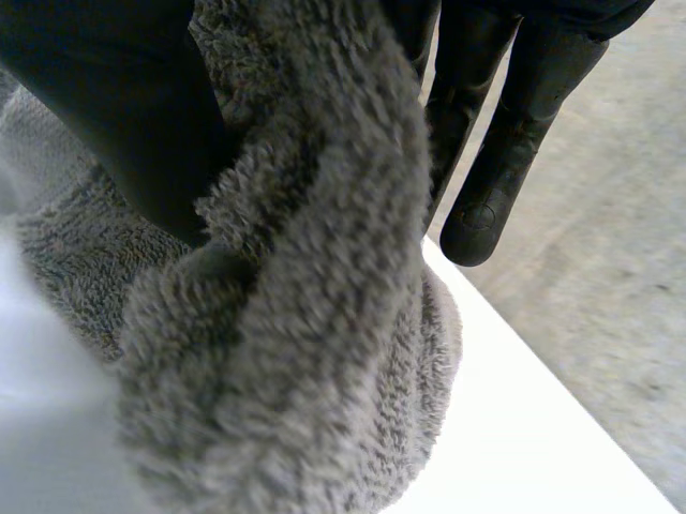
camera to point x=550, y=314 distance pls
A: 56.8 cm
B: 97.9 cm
A
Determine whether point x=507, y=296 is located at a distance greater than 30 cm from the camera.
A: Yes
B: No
A
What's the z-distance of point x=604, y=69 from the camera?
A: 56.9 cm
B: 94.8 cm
A
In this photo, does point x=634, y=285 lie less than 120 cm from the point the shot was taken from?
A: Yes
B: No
A
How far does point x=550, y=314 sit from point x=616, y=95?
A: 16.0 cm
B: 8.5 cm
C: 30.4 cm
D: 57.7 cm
C
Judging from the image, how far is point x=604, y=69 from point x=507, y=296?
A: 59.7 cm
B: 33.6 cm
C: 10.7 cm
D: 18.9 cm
B
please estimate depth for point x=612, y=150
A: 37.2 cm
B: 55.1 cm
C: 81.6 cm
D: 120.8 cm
B
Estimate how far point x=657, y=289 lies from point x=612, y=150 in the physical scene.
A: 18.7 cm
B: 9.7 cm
A
